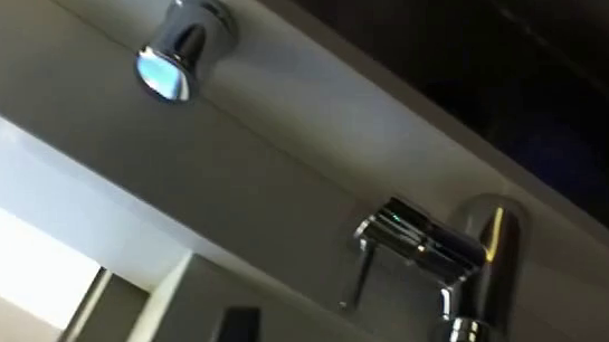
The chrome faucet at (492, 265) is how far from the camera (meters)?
0.535
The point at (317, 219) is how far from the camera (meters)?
0.583
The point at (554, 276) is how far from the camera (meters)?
0.612
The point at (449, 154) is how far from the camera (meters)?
0.557
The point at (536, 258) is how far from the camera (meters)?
0.603
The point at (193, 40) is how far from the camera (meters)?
0.506
